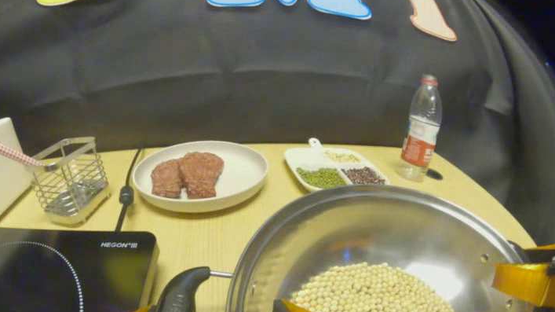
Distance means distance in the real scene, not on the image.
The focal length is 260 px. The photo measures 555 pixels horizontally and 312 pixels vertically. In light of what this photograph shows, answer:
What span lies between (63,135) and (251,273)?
0.586 m

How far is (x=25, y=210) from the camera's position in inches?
10.22

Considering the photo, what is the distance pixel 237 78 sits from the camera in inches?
19.34

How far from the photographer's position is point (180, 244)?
25.5cm

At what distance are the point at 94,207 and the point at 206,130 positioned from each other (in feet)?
0.974

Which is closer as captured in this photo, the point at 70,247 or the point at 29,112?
the point at 70,247

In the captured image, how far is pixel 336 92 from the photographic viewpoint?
52.9cm

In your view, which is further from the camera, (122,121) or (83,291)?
(122,121)

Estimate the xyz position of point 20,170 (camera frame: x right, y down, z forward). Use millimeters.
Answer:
(-483, -1, 292)

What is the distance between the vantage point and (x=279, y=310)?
0.400 ft

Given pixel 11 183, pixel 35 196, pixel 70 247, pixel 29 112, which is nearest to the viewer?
pixel 70 247

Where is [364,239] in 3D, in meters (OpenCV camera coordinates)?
(0.096, 0.091, 0.239)

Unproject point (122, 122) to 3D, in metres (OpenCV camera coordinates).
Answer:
(-0.328, -0.097, 0.471)

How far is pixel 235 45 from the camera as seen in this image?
46.3 cm

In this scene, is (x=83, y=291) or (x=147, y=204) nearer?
(x=83, y=291)

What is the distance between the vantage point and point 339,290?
0.637 feet

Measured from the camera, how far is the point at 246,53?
47.4 centimetres

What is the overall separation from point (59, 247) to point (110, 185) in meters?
0.235

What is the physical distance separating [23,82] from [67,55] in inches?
5.73

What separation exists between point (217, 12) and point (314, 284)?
53.8 centimetres

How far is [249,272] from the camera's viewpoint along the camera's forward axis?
138 millimetres

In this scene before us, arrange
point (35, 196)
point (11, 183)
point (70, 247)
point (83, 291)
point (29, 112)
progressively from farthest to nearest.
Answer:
point (29, 112) > point (35, 196) > point (11, 183) > point (70, 247) > point (83, 291)

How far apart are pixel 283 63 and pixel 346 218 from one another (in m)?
0.389
